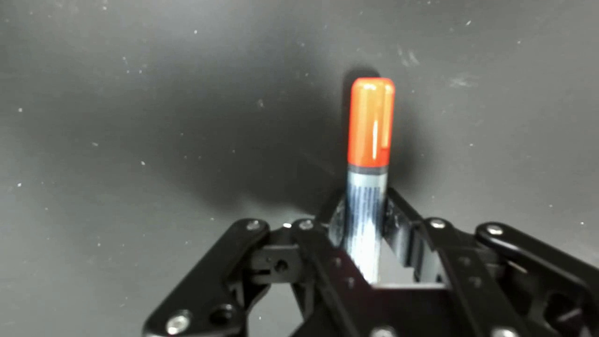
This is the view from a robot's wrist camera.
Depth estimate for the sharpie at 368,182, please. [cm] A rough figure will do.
15 centimeters
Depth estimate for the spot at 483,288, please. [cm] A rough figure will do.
9 centimeters
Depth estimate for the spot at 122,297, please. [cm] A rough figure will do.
17 centimeters
